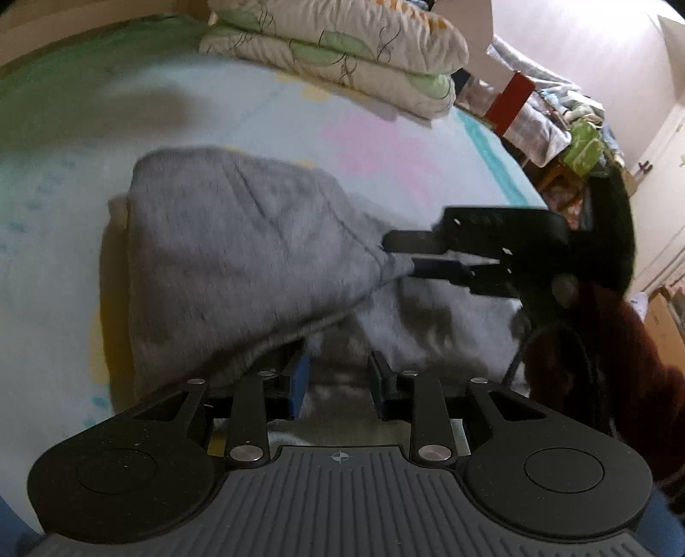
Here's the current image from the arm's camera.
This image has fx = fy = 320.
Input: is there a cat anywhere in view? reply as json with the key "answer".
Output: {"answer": "no"}
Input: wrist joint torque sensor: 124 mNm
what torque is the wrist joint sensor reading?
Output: the wrist joint torque sensor reads 124 mNm.
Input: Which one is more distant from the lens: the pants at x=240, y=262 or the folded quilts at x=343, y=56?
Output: The folded quilts.
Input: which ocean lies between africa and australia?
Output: the indian ocean lies between africa and australia.
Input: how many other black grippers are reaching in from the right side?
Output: just one
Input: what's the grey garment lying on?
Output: it's lying on a bed with a pale, pastel-patterned cover.
